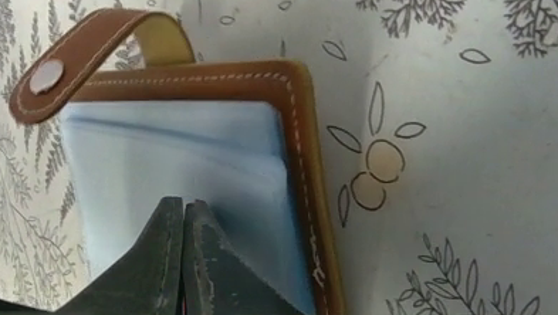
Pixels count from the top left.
> Which object lies further away from the lens, the point at (24, 290) or the point at (354, 148)? Tell me briefly.
The farther one is the point at (24, 290).
> Which object lies further away from the lens, the point at (472, 13) or the point at (257, 261)? Tell me briefly.
The farther one is the point at (257, 261).
> Which object lies further away from the lens, the point at (44, 19) or the point at (422, 210)? Tell me briefly.
The farther one is the point at (44, 19).
